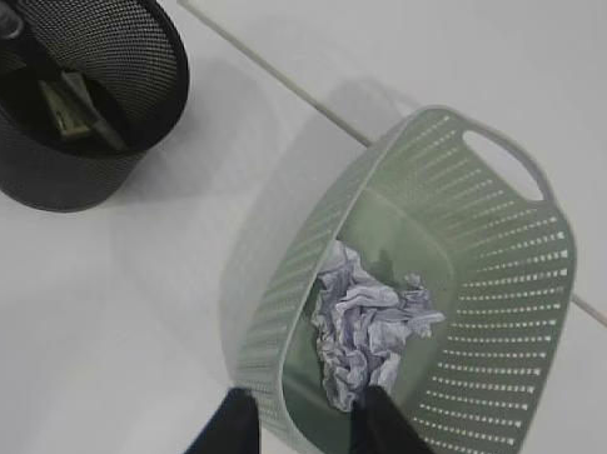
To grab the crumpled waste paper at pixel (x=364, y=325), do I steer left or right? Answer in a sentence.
Measured against the claw, the crumpled waste paper at pixel (x=364, y=325) lies right.
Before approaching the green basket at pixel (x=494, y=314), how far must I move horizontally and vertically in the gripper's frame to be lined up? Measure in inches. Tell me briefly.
Go 5.2 inches right and 4.8 inches down.
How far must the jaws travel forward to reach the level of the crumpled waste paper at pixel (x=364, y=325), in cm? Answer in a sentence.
Along where the gripper points, the separation between its tips and the crumpled waste paper at pixel (x=364, y=325) is 21.7 centimeters.
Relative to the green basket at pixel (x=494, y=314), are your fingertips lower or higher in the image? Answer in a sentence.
In the image, the fingertips appear lower than the green basket at pixel (x=494, y=314).
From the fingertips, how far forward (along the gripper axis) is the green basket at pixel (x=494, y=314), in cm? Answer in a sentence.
Measured along the approach axis, the fingertips are short of the green basket at pixel (x=494, y=314) by 26.2 centimeters.
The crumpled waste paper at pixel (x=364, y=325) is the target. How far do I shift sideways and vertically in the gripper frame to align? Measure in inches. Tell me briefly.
Go 1.6 inches right and 4.1 inches down.
